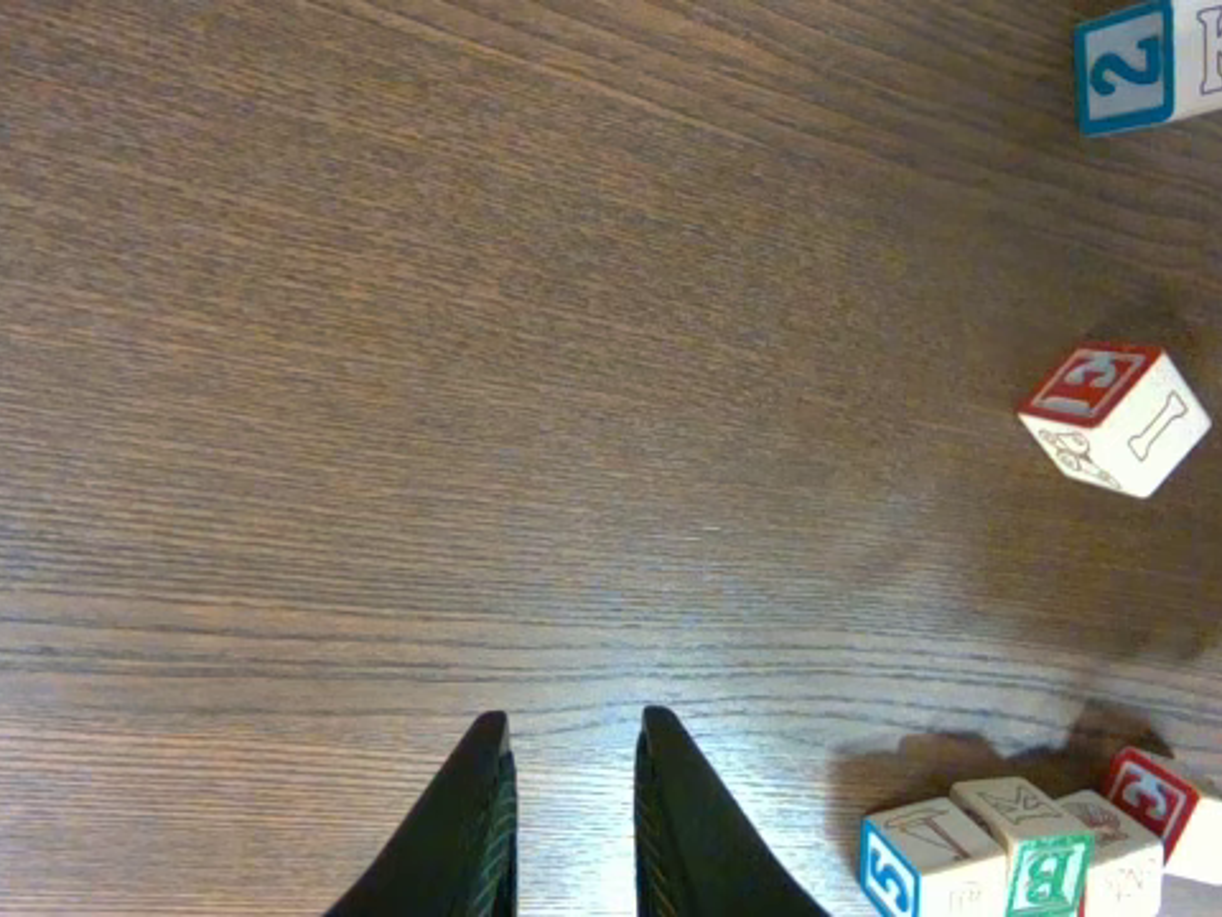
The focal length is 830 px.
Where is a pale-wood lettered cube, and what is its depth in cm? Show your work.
Location: (1116, 419)
Opposite edges: (1062, 361), (1172, 470)
Apparent span = sqrt((1172 - 1062)^2 + (470 - 361)^2) = 155 px
Physical span: about 4.2 cm
Depth = focal length * physical span / apparent span = 830 * 4.2 / 155 = 22.5 cm
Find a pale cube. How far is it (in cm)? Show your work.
Location: (933, 862)
Opposite edges: (861, 857), (1004, 857)
Apparent span = 1004 - 861 = 143 px
Physical span: about 4.2 cm
Depth = focal length * physical span / apparent span = 830 * 4.2 / 143 = 24.4 cm
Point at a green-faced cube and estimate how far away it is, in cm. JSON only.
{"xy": [1047, 841], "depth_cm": 25.1}
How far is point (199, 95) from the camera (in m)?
0.178
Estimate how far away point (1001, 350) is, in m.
0.246
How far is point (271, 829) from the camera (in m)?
0.217
